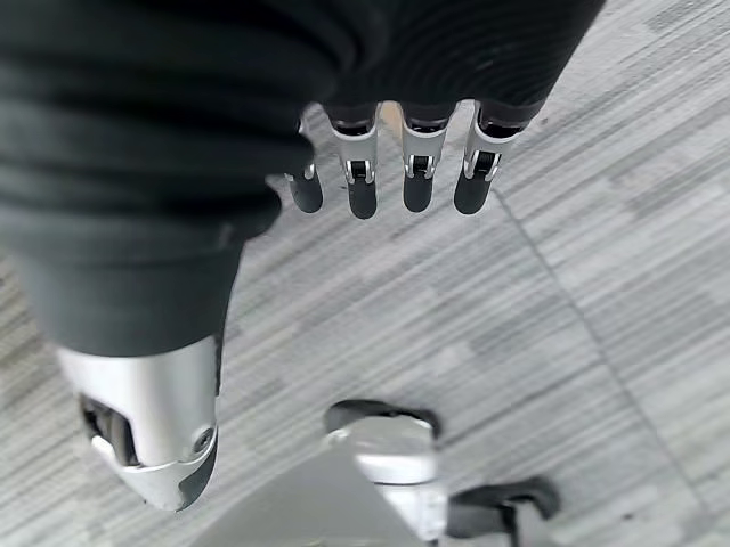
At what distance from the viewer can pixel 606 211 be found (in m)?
0.560

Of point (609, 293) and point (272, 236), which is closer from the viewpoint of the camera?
point (609, 293)

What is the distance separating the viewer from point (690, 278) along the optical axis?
1.733ft

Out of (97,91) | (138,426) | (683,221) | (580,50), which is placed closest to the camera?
(97,91)

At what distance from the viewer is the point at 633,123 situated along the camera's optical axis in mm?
567

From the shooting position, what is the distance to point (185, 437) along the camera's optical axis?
0.294 feet

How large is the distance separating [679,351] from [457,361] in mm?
308

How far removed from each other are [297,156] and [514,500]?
2.062 feet

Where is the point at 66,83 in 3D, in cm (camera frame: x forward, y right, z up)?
(4.3, -3.3, 2.5)

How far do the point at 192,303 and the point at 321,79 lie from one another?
4.5 centimetres

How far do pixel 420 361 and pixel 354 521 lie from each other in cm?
35.5

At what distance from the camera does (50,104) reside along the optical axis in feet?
0.143

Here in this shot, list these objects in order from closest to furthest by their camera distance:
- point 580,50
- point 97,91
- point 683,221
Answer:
1. point 97,91
2. point 683,221
3. point 580,50

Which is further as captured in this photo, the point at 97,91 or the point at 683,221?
the point at 683,221

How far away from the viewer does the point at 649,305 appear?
535mm

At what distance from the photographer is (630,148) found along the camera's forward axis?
56.3cm

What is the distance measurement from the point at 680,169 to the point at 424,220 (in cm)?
38.4

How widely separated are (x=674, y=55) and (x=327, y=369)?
2.480ft

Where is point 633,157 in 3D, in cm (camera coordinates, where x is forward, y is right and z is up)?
(56.1, 44.3, 20.7)

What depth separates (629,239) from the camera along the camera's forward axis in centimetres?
55.0

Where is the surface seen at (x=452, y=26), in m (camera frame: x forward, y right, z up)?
(0.063, 0.018, 0.046)

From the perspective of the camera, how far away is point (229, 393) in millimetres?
652
